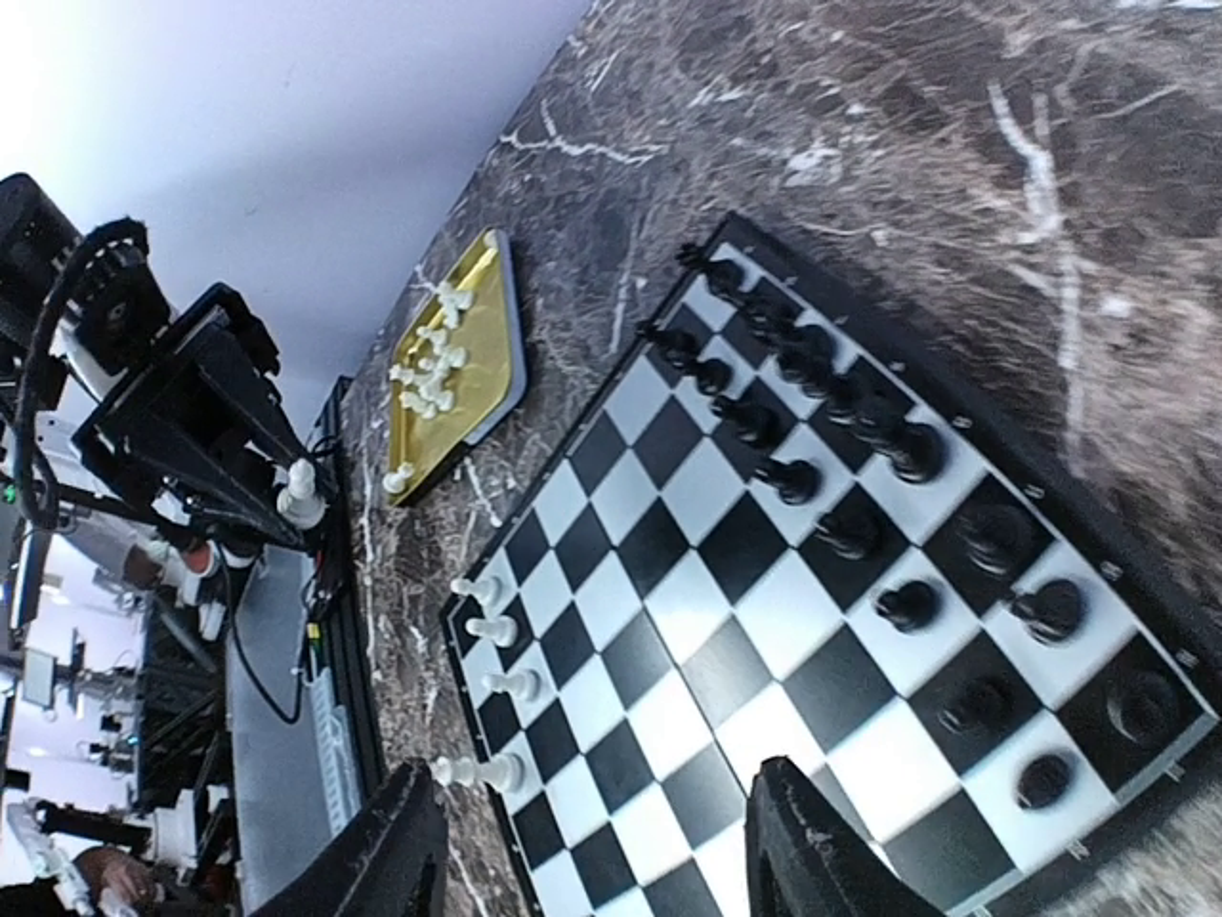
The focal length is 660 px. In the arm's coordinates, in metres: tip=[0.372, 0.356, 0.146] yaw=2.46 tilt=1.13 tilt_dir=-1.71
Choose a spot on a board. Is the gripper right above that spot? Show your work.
Board: at (764, 633)
Spot straight below the gripper: (891, 752)
Error right in the picture ≈ -0.042 m
Error up in the picture ≈ 0.043 m
Picture right, in the arm's axes = (cos(yaw), sin(yaw)) = (cos(2.46), sin(2.46)) = (-0.777, 0.630)
Picture up, in the arm's axes = (-sin(yaw), cos(yaw)) = (-0.630, -0.777)
Move = error right · picture right + error up · picture up = -0.042 · (-0.777, 0.630) + 0.043 · (-0.630, -0.777) = (0.006, -0.060) m
Target = tip + move = (0.372, 0.356) + (0.006, -0.060) = (0.378, 0.296) m
Distance to move = √(0.006² + (-0.060)²) = 0.060 m
Lined up (within 0.02 m)? 0.060 ≥ 0.02, so no
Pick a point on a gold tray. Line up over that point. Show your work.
Gold tray: at (487, 362)
Spot straight below the gripper: (891, 752)
Error right in the picture ≈ -0.255 m
Error up in the picture ≈ 0.262 m
Picture right, in the arm's axes = (cos(yaw), sin(yaw)) = (cos(2.46), sin(2.46)) = (-0.777, 0.630)
Picture up, in the arm's axes = (-sin(yaw), cos(yaw)) = (-0.630, -0.777)
Move = error right · picture right + error up · picture up = -0.255 · (-0.777, 0.630) + 0.262 · (-0.630, -0.777) = (0.033, -0.364) m
Target = tip + move = (0.372, 0.356) + (0.033, -0.364) = (0.405, -0.008) m
Distance to move = √(0.033² + (-0.364)²) = 0.365 m
Lined up to begin with (within 0.02 m)? 0.365 ≥ 0.02, so no
